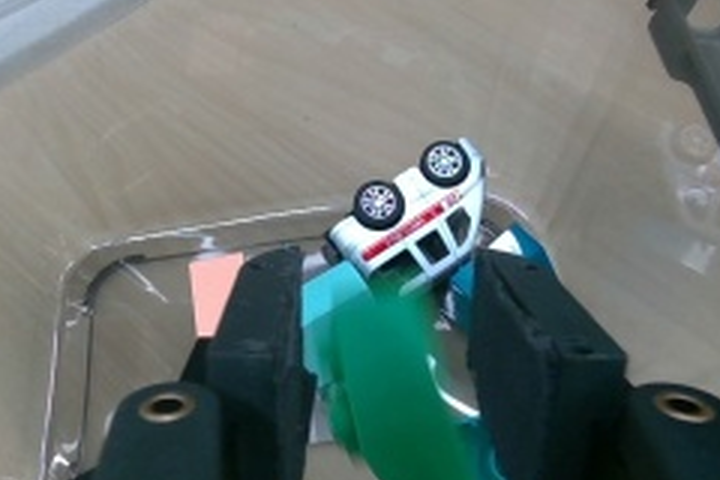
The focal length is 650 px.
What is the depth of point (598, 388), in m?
0.070
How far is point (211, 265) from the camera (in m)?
0.229
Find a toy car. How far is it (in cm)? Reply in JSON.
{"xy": [406, 235], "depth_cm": 21.8}
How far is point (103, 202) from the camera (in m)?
0.285
